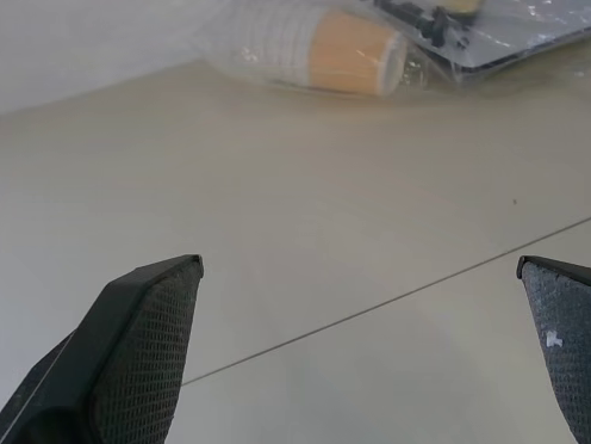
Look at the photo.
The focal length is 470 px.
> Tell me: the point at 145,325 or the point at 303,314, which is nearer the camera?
the point at 145,325
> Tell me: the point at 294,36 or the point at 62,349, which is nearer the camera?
the point at 62,349
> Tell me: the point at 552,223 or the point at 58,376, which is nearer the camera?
the point at 58,376
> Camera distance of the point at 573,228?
about 272 millimetres
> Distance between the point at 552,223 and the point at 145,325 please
about 272 millimetres
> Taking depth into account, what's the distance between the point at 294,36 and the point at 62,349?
about 385 millimetres
